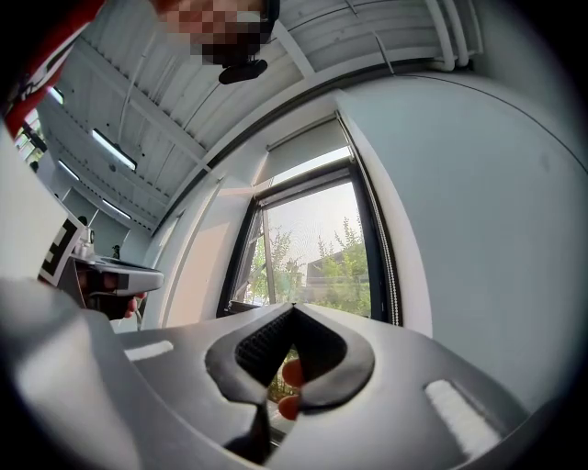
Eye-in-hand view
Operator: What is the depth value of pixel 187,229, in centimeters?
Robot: 127.7cm
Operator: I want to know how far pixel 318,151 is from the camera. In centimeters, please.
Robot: 78.4cm
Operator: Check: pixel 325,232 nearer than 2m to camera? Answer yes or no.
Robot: Yes
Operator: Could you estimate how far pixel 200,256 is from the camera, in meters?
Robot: 0.586m
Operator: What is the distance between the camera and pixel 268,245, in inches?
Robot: 38.2in
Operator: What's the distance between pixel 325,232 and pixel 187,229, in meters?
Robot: 1.395m
